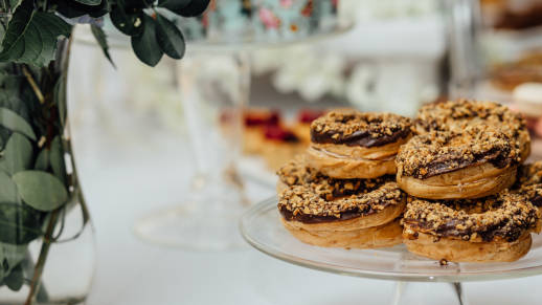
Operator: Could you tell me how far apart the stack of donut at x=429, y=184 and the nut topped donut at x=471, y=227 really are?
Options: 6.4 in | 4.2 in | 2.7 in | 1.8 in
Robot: 1.8 in
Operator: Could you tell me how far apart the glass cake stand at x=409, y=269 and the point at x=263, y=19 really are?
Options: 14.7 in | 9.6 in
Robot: 14.7 in
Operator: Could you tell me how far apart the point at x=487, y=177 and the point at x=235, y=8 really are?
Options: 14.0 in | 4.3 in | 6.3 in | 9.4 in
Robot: 14.0 in
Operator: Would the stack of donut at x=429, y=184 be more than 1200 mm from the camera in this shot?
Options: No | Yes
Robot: No
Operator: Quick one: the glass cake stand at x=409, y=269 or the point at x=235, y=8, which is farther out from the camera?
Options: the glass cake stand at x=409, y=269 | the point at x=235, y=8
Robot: the point at x=235, y=8
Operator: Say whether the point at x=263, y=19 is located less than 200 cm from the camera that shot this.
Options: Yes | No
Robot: Yes
